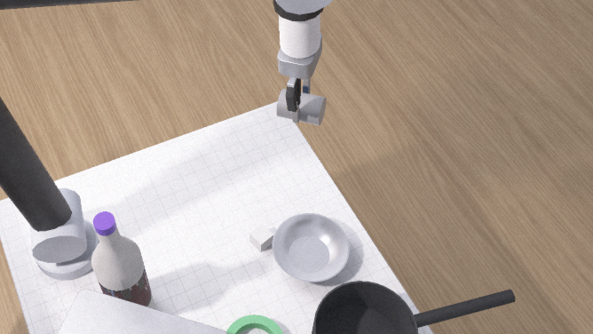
**am i right that the bottle at <119, 264> is further from camera than the spot at <405, 171>**
No.

**What's the range from the camera to the bowl at <311, 247>?**
1.23 m.

**quick q: the cube at <261, 237> under 3 m from the cam?**
Yes.

**Checking: how far is the cylinder at <306, 107> from my camera right now?**
1.02 m.

**Which is nearer to us in this shot, the spot at <289, 265> or the spot at <410, 282>?**
The spot at <289, 265>.

**For this image, determine the depth of the spot at <81, 228>.**
1.09 m.

**Please determine how far apart the bowl at <311, 247> and the spot at <475, 302> are.**
0.32 m.

